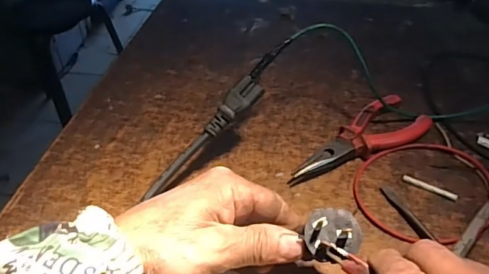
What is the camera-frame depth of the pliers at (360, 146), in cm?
40.8
